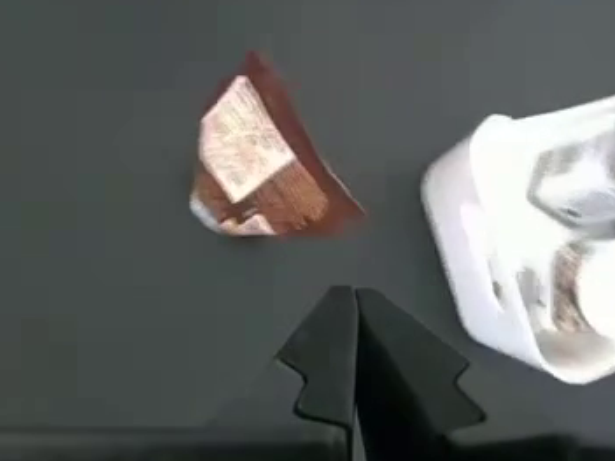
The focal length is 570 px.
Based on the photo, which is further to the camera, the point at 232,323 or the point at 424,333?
the point at 232,323

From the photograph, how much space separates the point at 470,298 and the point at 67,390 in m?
0.23

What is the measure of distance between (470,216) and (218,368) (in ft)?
0.54

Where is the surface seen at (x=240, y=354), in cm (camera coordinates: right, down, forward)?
(-3.8, 7.1, 32.7)

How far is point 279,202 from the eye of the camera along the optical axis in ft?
0.85

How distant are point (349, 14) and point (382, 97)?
57 mm

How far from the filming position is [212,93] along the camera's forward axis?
334 millimetres

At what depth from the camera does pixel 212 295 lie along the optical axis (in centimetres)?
32.6

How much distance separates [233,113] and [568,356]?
0.666 feet

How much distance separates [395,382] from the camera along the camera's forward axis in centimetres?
7.4

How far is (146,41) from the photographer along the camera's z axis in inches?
12.88

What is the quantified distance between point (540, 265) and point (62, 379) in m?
0.26

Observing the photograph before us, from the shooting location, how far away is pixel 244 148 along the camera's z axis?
0.846ft

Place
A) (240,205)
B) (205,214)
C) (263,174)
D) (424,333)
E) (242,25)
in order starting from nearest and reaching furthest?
(424,333), (263,174), (240,205), (205,214), (242,25)

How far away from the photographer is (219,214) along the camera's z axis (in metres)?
0.31

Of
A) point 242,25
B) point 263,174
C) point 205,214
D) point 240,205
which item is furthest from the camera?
point 242,25

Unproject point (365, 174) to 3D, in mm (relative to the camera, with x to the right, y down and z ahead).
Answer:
(36, -35, 352)

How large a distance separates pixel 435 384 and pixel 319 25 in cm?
32.1

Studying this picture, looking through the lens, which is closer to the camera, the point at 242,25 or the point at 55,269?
the point at 55,269

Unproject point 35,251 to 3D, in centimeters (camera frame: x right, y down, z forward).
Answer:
(-14.7, 1.1, 30.6)

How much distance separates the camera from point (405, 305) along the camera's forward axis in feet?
1.16

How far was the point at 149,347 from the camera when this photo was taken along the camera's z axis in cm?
31.6

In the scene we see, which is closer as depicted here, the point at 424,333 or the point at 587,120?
the point at 424,333
